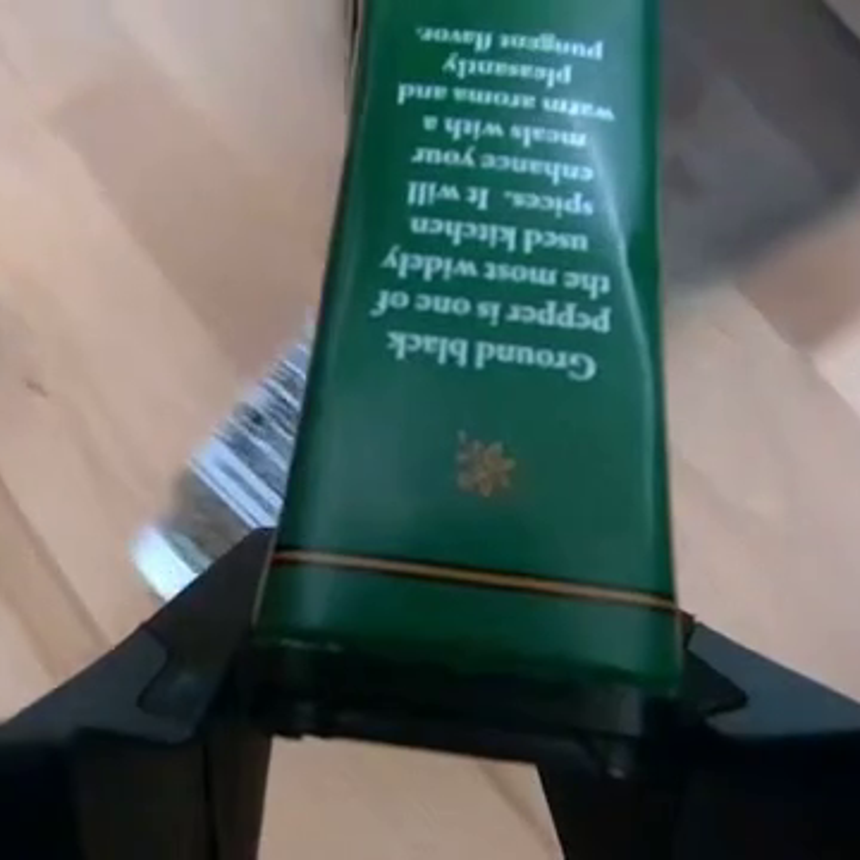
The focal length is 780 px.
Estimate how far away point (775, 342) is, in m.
0.239
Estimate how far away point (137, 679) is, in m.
0.064
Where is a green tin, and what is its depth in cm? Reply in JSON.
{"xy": [471, 553], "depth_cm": 6.3}
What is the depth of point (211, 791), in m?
0.060
